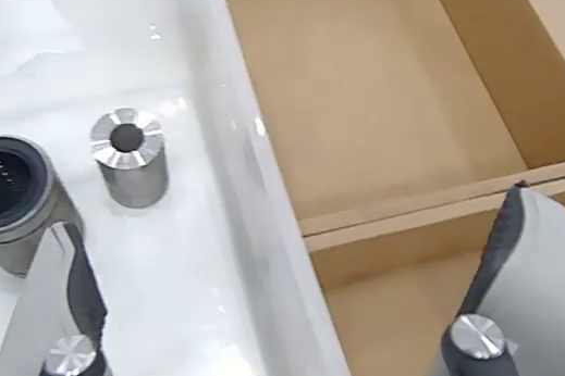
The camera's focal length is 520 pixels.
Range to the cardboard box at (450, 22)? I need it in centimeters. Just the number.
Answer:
40.5
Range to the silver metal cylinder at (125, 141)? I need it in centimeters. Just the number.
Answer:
28.4
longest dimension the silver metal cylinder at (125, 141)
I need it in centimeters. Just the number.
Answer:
5.9
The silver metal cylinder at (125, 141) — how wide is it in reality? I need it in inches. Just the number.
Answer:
1.4
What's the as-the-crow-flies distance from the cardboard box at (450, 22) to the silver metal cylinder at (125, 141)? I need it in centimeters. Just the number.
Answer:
27.0
